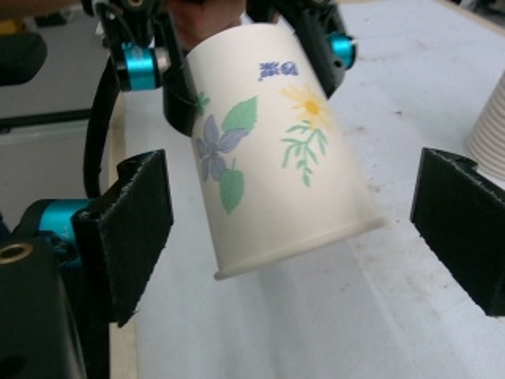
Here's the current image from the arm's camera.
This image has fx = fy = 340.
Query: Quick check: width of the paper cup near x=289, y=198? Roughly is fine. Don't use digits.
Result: two inches
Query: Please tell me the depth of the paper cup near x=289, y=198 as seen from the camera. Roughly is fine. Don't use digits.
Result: four inches
